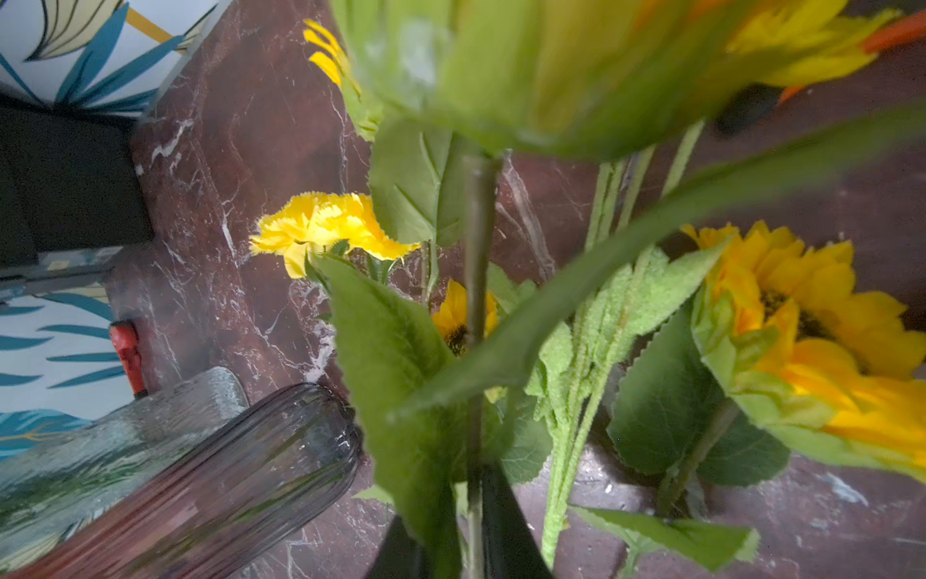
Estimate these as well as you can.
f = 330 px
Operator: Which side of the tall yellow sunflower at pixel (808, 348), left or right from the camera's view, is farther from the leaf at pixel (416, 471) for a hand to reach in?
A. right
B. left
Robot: A.
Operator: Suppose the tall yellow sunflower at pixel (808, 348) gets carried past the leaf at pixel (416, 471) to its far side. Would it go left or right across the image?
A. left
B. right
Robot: A.
